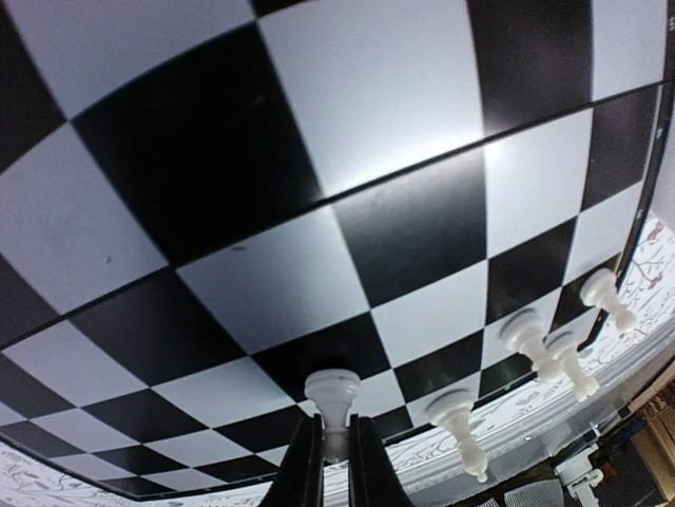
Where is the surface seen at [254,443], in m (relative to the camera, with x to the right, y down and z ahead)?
(-0.030, 0.072, 0.119)

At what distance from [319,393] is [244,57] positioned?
7.9 cm

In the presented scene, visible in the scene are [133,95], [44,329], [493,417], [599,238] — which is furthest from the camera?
[493,417]

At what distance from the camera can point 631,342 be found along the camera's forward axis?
24.6 cm

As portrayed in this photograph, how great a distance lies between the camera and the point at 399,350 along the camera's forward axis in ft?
0.32

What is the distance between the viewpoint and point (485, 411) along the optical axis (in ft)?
0.70

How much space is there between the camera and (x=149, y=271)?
0.06 meters

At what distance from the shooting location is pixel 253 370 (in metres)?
0.09

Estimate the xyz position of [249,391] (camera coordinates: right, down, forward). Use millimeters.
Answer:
(-24, 40, 95)

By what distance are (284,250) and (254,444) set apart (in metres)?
0.09

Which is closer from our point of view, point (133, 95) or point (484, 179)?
point (133, 95)

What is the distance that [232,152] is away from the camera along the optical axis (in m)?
0.05

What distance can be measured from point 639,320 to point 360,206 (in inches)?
11.53

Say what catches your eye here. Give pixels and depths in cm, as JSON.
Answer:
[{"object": "white pawn", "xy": [332, 390], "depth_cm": 8.9}]

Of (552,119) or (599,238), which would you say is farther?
(599,238)

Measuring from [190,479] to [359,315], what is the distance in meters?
0.13

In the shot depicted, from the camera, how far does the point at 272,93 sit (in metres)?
0.05

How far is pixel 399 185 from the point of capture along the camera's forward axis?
0.06 m
